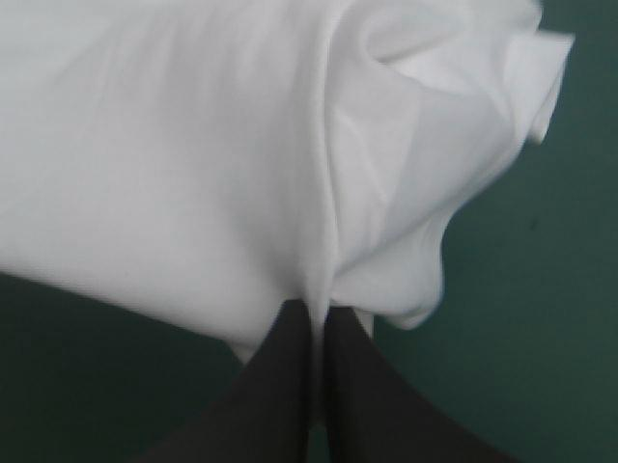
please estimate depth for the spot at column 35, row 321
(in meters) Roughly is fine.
0.25 meters
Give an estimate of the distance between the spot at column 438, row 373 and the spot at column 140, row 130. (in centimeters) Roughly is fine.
18 centimeters
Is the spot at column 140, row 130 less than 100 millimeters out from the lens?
no
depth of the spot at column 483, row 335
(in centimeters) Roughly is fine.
22 centimeters
